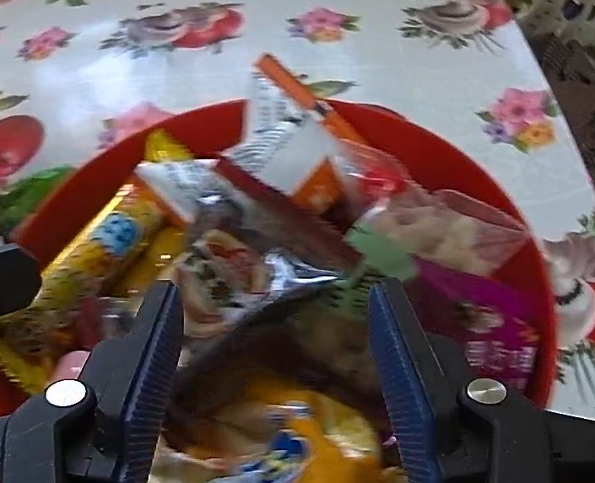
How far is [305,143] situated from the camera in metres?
0.207

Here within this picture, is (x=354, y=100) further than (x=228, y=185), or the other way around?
(x=354, y=100)

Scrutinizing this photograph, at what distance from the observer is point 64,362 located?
17.3 cm

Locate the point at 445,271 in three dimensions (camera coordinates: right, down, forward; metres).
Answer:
(0.049, 0.011, 0.169)

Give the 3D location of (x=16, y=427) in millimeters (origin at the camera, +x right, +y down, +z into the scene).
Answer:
(-43, 31, 70)

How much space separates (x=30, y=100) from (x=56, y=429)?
0.352 metres

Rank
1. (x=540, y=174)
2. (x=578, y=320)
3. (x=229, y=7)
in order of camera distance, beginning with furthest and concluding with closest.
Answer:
(x=229, y=7) → (x=540, y=174) → (x=578, y=320)

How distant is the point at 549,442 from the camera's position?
69 mm

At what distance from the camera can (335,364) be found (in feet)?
0.598

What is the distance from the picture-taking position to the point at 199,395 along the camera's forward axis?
0.547ft

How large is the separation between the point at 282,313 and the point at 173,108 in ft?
0.680

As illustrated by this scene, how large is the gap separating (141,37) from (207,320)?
306 mm

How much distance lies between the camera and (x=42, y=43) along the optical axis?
39.9 centimetres

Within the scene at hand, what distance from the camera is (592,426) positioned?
7.6cm

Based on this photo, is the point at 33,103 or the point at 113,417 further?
the point at 33,103

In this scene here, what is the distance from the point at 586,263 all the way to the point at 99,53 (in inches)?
14.87

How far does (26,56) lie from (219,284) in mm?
343

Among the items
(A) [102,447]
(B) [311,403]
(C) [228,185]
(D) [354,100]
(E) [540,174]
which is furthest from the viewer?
(D) [354,100]

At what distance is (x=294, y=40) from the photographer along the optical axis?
0.369 metres

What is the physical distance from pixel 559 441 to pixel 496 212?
0.398 feet

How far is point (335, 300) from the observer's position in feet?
0.581

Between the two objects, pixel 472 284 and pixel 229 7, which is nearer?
pixel 472 284

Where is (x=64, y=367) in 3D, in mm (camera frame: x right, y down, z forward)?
(-83, 48, 172)
